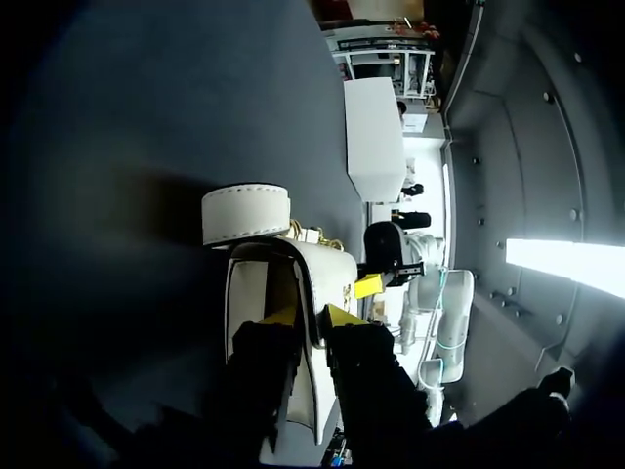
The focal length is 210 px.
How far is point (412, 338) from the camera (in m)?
1.611
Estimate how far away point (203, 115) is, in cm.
9.2
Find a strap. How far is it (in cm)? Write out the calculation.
Location: (246, 211)
Edge pixels: (242, 183), (248, 236)
Size in the image = sqrt((248 - 242)^2 + (236 - 183)^2) = 53 px
Physical size ≈ 2.2 cm
Distance from the camera = focal length * physical size / size in the image = 210 * 2.2 / 53 = 8.7 cm
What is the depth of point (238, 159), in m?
0.127
